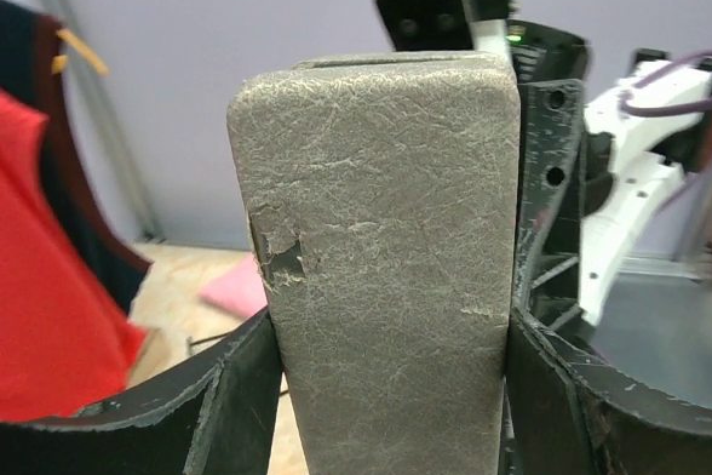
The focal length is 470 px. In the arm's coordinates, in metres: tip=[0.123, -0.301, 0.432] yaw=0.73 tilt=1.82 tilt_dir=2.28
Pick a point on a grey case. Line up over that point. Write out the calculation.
Grey case: at (375, 161)
Spot straight below the gripper: (396, 319)
Offset right in the image ≈ 0.001 m
Offset up in the image ≈ -0.010 m (measured parallel to the ground, though from here the point appears above the landing spot)
Image right, in the arm's axes = (cos(yaw), sin(yaw)) = (cos(0.73), sin(0.73)) = (0.745, 0.667)
Image up, in the arm's axes = (-sin(yaw), cos(yaw)) = (-0.667, 0.745)
Move = offset right * image right + offset up * image up = 0.001 * (0.745, 0.667) + (-0.010) * (-0.667, 0.745) = (0.007, -0.007) m
New position = tip + move = (0.123, -0.301) + (0.007, -0.007) = (0.130, -0.308) m
Length of the move = sqrt(0.007^2 + (-0.007)^2) = 0.010 m
Lined up to begin with (within 0.02 m)? 0.010 < 0.02, so yes
